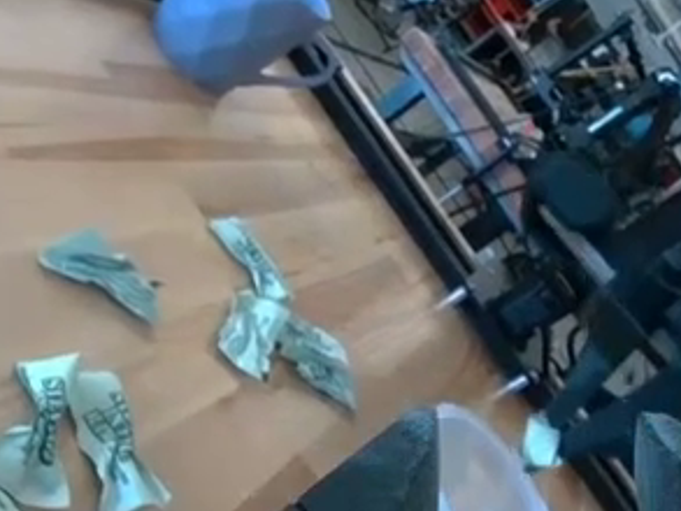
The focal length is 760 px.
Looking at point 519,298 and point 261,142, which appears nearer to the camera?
point 261,142

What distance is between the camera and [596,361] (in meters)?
0.300

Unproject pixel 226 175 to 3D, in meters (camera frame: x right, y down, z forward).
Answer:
(-0.070, -0.051, 0.514)

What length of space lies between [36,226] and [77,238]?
0.018 meters

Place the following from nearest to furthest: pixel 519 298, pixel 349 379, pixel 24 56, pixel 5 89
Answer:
1. pixel 5 89
2. pixel 24 56
3. pixel 349 379
4. pixel 519 298

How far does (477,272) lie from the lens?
0.779m

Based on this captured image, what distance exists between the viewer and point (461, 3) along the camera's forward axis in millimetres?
4405

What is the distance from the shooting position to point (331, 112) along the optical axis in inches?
30.51

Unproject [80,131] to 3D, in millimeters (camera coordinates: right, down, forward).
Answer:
(-128, -62, 418)

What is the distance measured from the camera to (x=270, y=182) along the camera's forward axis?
1.846ft

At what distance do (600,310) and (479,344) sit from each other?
41.8cm

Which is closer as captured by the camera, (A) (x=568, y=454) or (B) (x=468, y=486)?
(A) (x=568, y=454)

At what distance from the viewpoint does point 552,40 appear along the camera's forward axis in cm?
428.4

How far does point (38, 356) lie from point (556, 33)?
4397 millimetres

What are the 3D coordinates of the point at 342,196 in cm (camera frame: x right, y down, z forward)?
(0.5, -5.0, 66.3)

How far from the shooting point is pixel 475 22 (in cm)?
439.3

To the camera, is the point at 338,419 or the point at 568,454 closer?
the point at 568,454

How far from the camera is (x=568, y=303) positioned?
0.739 meters

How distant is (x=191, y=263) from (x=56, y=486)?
0.550ft

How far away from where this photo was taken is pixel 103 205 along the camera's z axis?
1.286ft

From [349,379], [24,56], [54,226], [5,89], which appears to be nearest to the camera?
[54,226]

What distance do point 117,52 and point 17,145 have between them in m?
0.152

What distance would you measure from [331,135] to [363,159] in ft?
0.135
